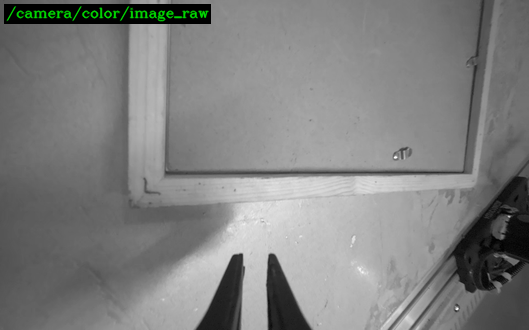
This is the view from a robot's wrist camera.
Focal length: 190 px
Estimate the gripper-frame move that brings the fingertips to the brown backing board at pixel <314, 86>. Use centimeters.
4.5 to the right / 7.3 up / 8.0 forward
